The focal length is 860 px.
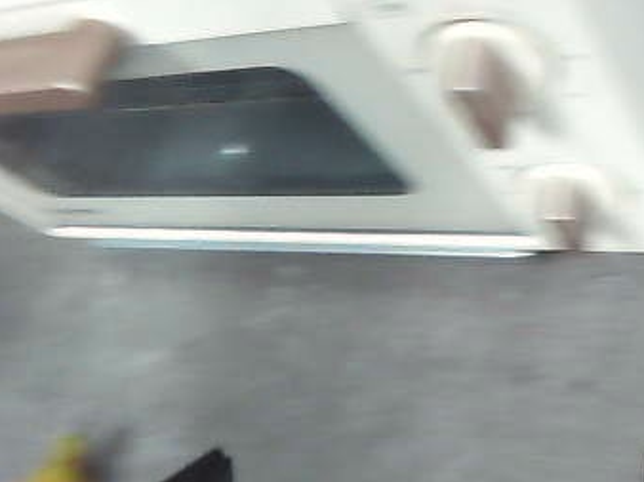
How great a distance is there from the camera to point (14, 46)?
29.6cm

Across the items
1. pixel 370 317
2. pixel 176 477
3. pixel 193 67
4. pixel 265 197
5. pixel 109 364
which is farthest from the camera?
pixel 109 364

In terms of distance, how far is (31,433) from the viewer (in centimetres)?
50.6

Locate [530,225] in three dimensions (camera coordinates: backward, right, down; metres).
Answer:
(-0.318, 0.079, -0.006)

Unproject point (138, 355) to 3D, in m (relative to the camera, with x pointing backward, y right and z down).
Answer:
(-0.487, -0.099, 0.063)

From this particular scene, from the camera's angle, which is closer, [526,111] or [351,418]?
[526,111]

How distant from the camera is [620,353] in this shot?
13.17 inches

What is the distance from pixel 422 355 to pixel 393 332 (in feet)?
0.068

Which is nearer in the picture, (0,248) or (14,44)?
(14,44)

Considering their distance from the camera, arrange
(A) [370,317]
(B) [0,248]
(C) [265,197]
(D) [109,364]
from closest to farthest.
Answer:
(C) [265,197]
(A) [370,317]
(D) [109,364]
(B) [0,248]

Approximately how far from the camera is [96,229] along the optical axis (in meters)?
0.489

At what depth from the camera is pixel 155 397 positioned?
466 millimetres

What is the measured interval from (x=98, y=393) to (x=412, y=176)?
25.8 cm

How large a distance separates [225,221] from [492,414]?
0.530ft

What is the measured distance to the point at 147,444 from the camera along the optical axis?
455 mm

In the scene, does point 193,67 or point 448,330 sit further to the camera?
point 448,330

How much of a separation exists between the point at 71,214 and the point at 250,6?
0.873 feet

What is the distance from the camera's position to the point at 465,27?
0.218 m

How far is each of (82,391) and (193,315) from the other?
7.9 centimetres

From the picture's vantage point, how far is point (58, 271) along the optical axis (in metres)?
0.559

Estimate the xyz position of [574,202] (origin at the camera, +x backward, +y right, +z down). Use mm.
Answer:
(-272, 82, -13)

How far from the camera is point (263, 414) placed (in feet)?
1.384

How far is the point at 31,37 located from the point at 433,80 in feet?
0.436
